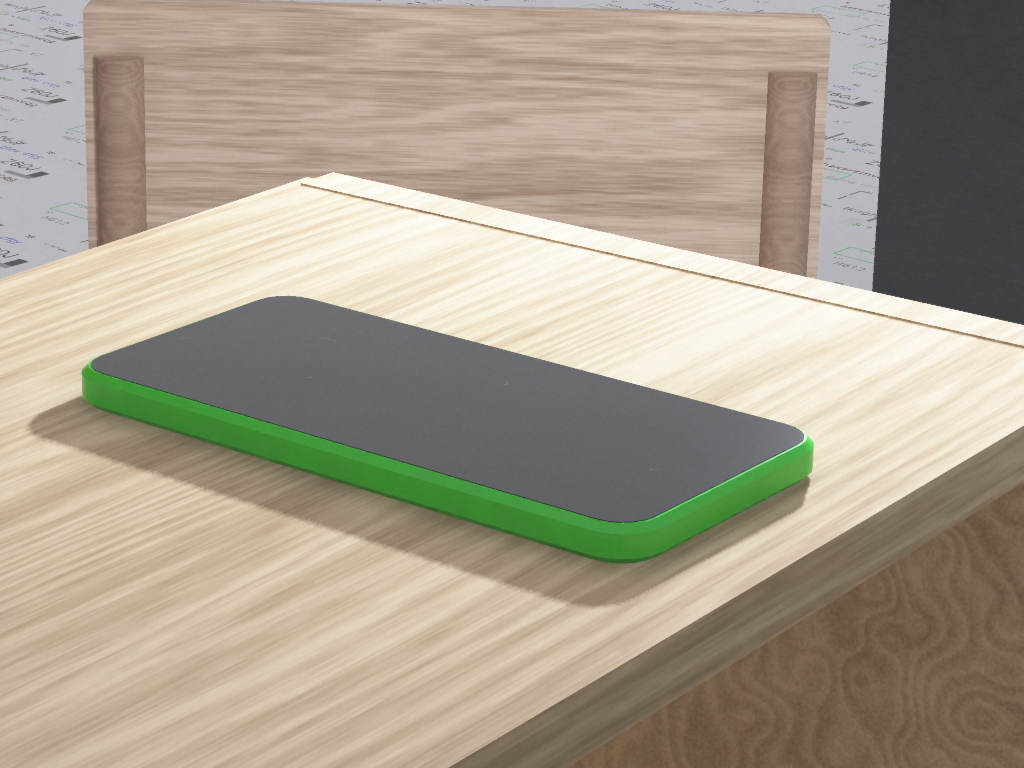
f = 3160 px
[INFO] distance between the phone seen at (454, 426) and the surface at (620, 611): 3 inches.
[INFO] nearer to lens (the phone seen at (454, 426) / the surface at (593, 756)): The phone seen at (454, 426).
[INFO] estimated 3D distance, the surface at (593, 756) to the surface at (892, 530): 8 inches.
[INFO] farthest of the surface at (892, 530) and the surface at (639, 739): The surface at (639, 739).
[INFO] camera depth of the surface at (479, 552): 23 inches.
